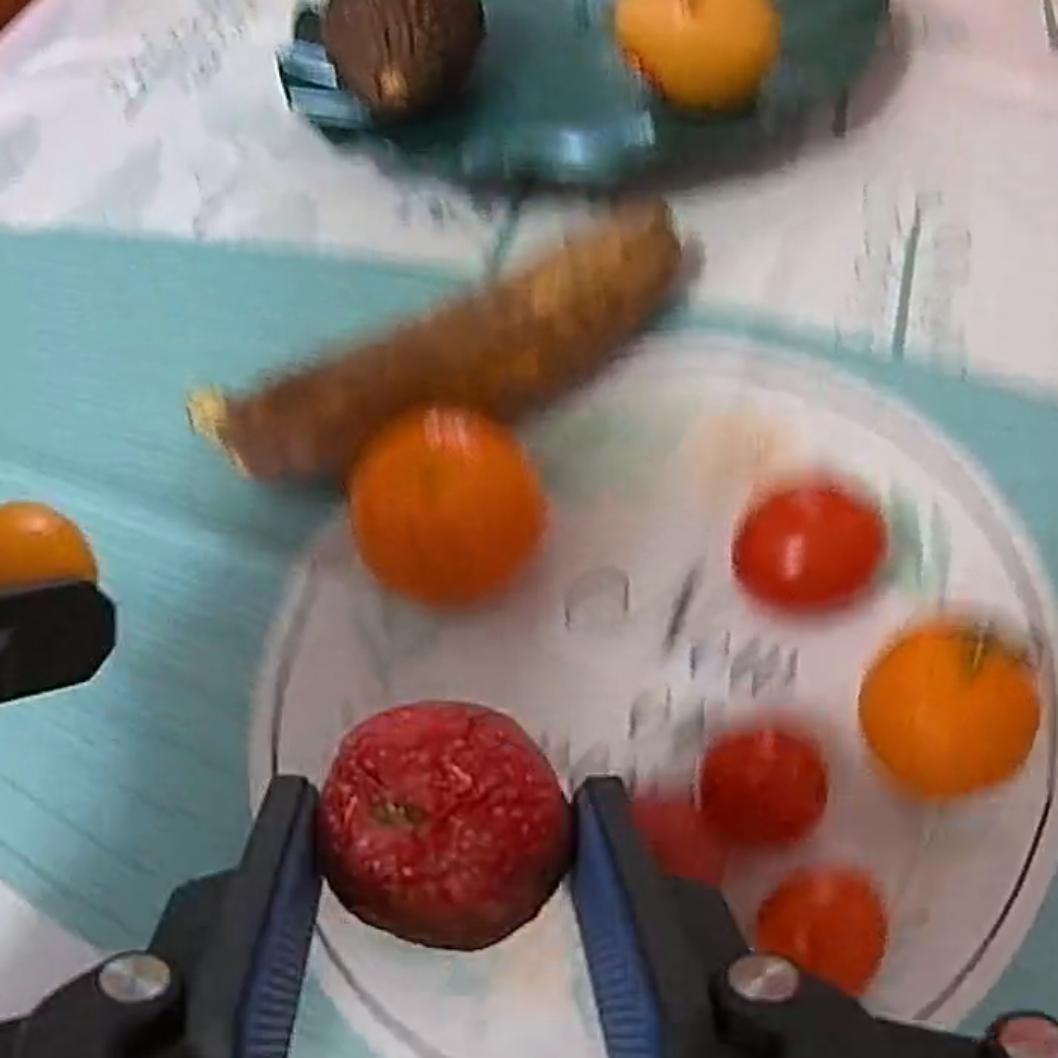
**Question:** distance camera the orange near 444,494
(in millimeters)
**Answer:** Roughly 208 mm

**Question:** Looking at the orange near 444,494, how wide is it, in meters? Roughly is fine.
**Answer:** Roughly 0.05 m

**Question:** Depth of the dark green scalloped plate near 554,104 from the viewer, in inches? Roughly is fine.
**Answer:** Roughly 12 in

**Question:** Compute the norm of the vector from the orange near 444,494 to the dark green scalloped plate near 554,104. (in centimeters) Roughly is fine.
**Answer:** Roughly 18 cm

